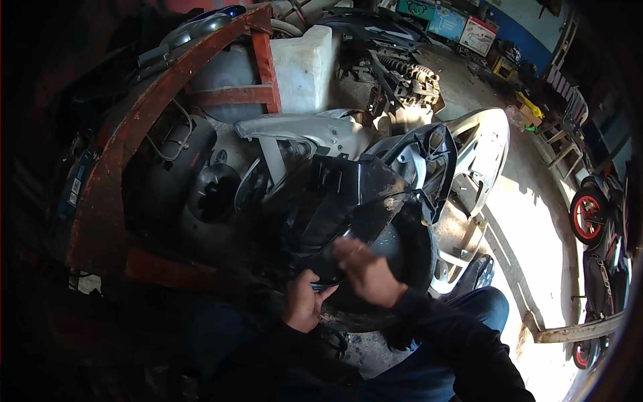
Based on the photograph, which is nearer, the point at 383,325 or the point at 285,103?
the point at 383,325

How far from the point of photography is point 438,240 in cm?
80.5

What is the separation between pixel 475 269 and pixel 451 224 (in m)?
0.243

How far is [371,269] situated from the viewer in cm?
33.4

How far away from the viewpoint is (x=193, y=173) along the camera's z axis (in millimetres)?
693

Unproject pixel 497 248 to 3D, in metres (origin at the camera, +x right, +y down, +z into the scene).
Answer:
(0.902, 0.214, 0.783)

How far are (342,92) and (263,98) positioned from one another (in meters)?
0.585

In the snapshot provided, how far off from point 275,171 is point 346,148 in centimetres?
29.7

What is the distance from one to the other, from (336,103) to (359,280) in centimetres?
102.3

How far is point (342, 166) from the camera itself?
442 mm

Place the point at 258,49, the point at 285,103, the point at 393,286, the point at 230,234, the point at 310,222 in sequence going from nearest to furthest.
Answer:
the point at 393,286 < the point at 310,222 < the point at 258,49 < the point at 230,234 < the point at 285,103

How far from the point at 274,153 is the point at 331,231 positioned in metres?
0.357

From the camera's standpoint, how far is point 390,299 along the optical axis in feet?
1.074

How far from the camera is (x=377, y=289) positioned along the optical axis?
0.327 metres

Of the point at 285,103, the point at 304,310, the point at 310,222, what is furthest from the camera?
the point at 285,103

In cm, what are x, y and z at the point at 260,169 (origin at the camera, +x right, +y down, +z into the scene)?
(-24.1, -14.1, 73.0)

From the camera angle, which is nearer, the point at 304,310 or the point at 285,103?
the point at 304,310

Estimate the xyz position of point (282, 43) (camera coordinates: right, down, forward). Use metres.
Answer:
(-0.157, -0.607, 0.573)

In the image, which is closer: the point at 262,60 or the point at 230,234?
the point at 262,60

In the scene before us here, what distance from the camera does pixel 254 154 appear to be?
90.9 centimetres

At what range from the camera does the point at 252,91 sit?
70.3cm

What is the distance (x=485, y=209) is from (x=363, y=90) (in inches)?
38.86

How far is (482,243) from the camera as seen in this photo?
0.784 m
